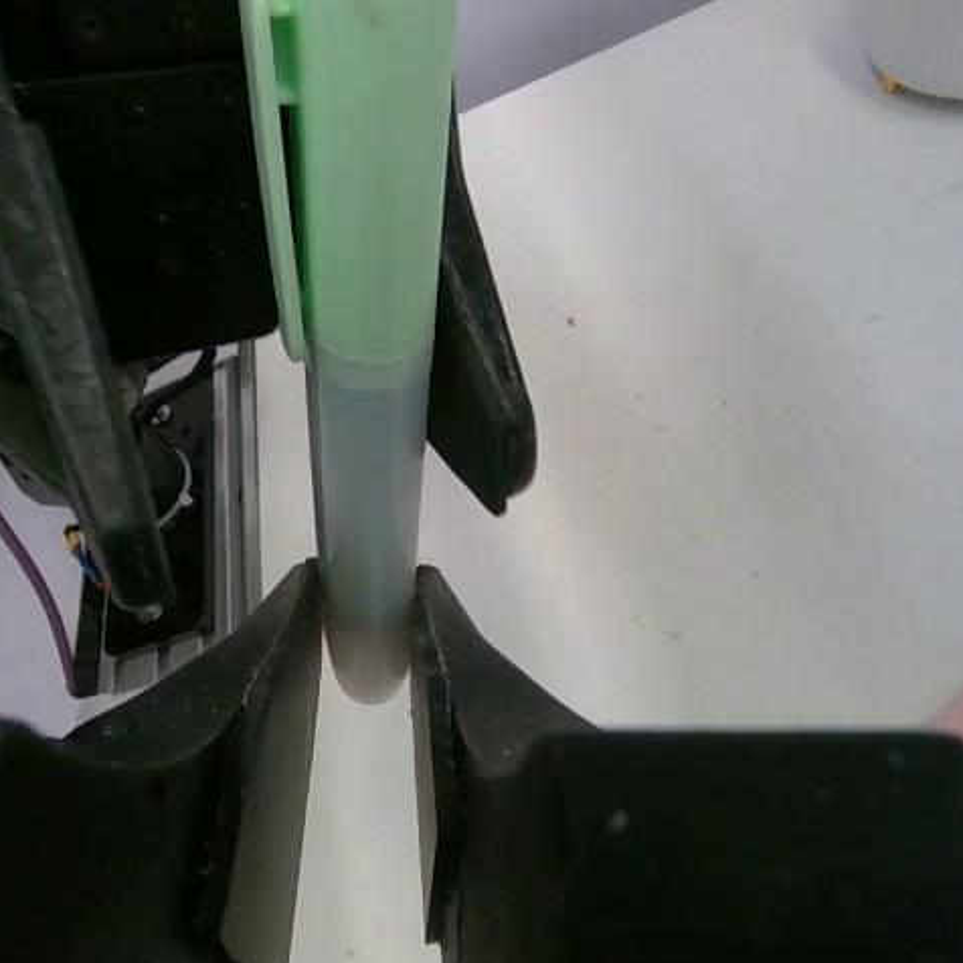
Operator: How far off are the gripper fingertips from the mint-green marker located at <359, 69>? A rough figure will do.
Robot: 4in
